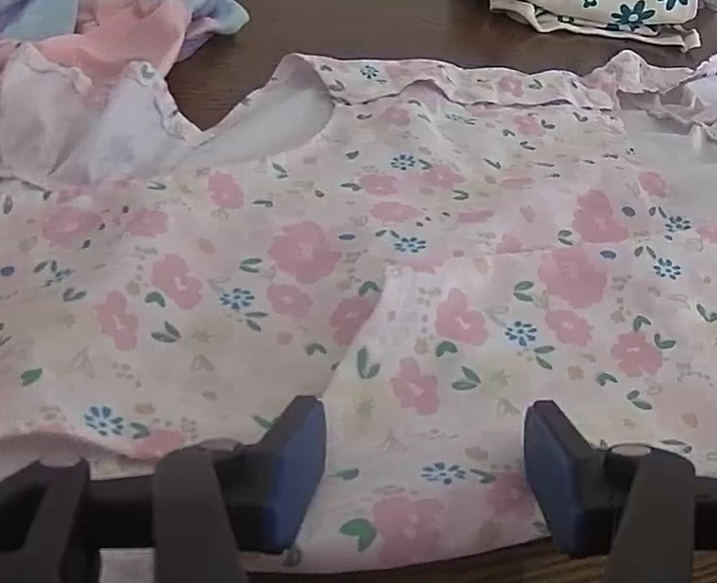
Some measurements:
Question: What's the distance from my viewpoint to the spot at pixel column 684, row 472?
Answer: Roughly 9.2 centimeters.

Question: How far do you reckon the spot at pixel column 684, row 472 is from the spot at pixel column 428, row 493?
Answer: That's roughly 7.9 centimeters.

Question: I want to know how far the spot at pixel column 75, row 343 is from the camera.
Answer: 17.5 centimeters, roughly.

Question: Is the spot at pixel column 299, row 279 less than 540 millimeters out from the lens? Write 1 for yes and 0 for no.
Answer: 1

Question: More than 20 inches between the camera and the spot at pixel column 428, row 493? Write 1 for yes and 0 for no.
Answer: 0

